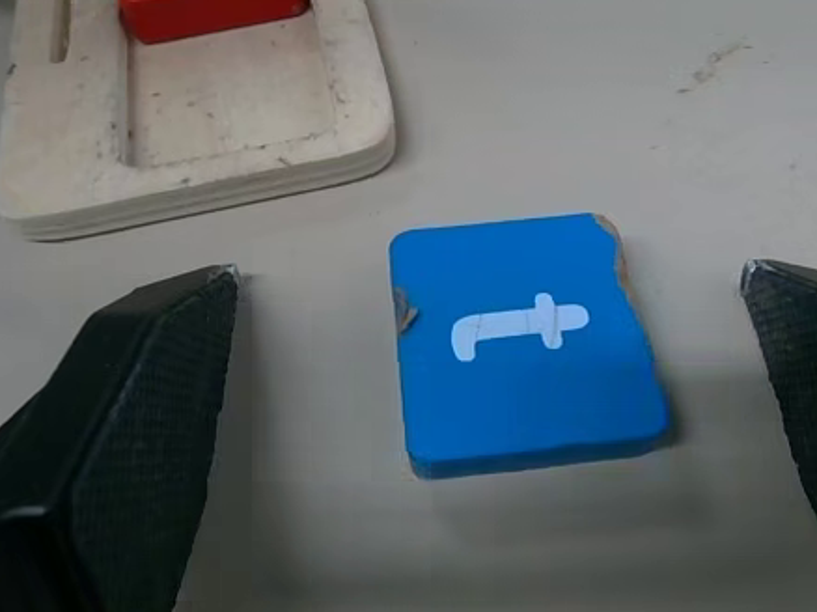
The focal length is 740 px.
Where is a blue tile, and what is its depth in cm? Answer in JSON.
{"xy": [525, 351], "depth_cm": 8.8}
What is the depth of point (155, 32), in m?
0.12
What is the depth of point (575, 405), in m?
0.08
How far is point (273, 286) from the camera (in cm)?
10.2
